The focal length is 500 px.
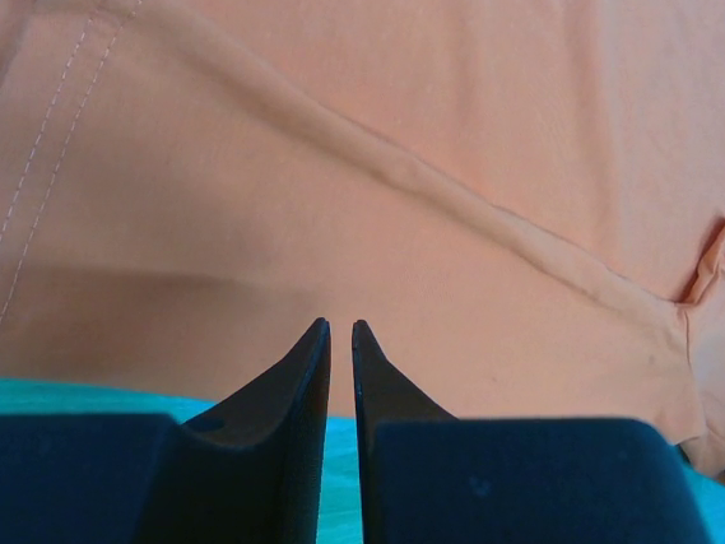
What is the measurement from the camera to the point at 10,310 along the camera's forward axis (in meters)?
0.138

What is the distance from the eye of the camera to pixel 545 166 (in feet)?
0.796

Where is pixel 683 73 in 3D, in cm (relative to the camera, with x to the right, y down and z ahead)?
(18.8, -11.6, 28.9)

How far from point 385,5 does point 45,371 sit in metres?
0.164

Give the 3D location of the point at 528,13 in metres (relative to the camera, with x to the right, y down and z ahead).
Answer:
(0.072, -0.112, 0.213)

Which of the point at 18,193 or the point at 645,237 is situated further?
the point at 645,237

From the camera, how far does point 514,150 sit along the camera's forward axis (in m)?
0.229

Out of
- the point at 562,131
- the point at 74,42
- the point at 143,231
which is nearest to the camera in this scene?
the point at 74,42

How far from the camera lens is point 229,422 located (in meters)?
0.075

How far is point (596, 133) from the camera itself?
25.8 cm

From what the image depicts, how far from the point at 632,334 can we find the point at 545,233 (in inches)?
5.13

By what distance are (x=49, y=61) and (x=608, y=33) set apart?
0.244 meters

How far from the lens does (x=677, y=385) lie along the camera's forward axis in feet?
1.259

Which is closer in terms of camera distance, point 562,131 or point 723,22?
point 562,131

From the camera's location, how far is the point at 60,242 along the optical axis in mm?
140

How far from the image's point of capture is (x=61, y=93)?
13.2 cm

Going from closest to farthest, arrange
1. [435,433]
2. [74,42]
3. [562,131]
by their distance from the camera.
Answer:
1. [435,433]
2. [74,42]
3. [562,131]

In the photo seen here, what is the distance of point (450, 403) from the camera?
0.809 ft

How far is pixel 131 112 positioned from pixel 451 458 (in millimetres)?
144

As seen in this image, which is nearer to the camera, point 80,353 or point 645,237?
point 80,353

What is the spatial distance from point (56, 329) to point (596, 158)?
25.7 centimetres

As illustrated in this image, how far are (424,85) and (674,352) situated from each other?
0.302m

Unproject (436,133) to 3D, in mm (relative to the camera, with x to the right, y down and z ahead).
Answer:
(30, -56, 202)
